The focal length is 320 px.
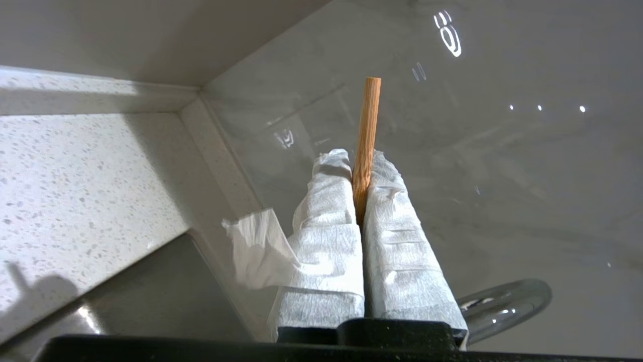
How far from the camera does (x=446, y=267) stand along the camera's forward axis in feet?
1.423

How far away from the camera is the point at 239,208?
0.471 meters

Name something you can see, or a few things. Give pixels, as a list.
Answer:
- thin wooden chopstick (365, 136)
